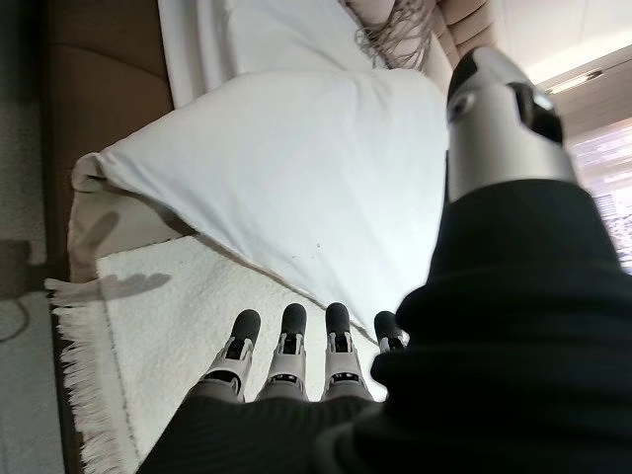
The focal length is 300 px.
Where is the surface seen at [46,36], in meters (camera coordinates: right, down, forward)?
(-0.391, -0.307, 0.456)

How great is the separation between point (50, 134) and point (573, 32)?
2.776 metres

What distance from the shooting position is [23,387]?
490 mm

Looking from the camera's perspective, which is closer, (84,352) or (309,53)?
(84,352)

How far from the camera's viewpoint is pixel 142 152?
367 mm

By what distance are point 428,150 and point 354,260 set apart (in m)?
0.360

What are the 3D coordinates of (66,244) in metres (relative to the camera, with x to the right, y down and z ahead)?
(-0.314, 0.005, 0.399)

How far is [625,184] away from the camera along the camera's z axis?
96.71 inches

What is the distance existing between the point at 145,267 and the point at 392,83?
22.32 inches

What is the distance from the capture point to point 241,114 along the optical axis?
41.1cm

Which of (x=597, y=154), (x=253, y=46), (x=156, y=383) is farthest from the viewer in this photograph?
(x=597, y=154)

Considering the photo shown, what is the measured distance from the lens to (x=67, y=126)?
0.431m

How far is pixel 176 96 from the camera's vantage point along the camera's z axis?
549 millimetres

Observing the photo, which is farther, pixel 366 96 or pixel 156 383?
pixel 366 96

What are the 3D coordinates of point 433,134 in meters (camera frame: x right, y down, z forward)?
(0.278, -0.235, 0.677)

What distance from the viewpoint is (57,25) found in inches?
18.15

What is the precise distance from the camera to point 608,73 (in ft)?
7.124

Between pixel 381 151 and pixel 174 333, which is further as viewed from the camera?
pixel 381 151

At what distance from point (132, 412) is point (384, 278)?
1.219 feet

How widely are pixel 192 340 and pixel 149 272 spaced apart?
0.102m

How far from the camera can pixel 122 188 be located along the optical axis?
1.208 ft

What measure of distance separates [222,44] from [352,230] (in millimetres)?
385

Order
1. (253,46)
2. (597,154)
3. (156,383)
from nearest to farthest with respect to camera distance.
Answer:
(156,383) < (253,46) < (597,154)
